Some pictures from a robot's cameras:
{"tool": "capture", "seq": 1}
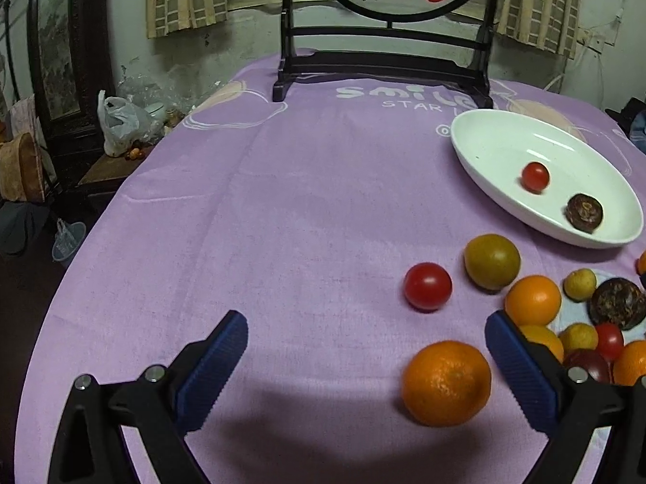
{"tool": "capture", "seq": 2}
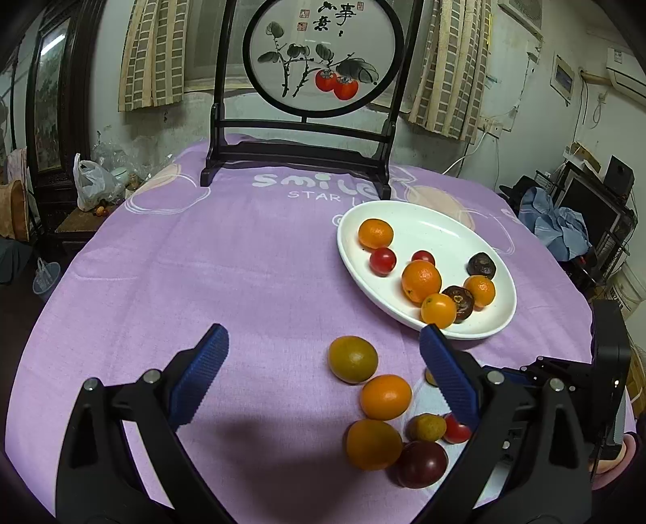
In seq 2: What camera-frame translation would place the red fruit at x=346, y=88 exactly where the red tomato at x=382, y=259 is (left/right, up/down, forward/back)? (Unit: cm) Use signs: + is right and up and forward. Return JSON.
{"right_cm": 2.4, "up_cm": -29.5, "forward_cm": -9.1}
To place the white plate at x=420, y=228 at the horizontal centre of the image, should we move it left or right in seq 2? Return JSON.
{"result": "left"}
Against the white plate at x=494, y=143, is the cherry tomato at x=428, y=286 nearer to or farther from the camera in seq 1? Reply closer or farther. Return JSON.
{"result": "closer"}
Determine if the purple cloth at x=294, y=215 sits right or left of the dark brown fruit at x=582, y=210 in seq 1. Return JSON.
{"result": "left"}
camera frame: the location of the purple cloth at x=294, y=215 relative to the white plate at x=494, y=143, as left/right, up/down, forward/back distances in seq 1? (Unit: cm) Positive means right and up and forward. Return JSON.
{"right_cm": -21.8, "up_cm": -9.6, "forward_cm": -10.9}
